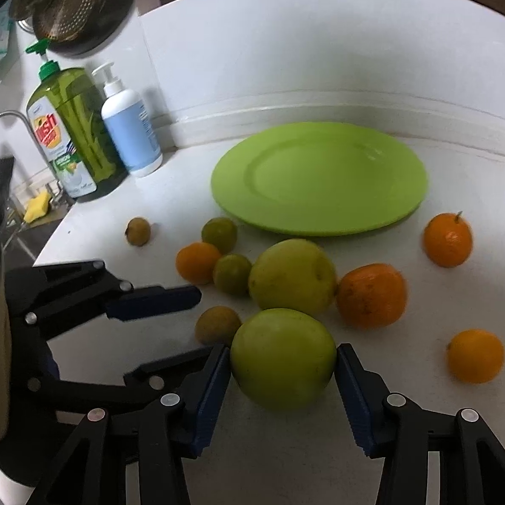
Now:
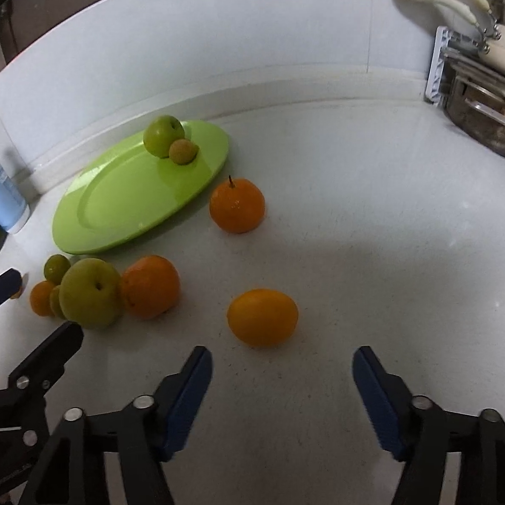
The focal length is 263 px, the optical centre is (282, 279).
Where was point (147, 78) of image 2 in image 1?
[332, 71]
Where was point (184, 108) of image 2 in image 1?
[366, 115]
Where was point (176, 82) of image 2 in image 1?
[360, 85]
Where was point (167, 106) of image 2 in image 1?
[348, 106]
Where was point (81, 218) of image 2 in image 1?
[250, 187]
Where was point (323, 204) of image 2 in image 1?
[503, 261]
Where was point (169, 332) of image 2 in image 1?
[374, 347]
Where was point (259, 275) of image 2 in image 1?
[461, 312]
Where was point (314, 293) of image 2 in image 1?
hidden
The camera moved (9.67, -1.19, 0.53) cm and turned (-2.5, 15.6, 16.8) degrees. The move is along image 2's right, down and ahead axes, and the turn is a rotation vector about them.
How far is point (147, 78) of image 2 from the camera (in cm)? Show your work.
Same point in image 1: (332, 71)
Lens distortion: too large to triangulate
Depth by eye ≈ 24.5 cm
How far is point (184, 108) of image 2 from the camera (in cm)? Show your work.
Same point in image 1: (366, 115)
Lens distortion: too large to triangulate
Depth by eye ≈ 29.5 cm
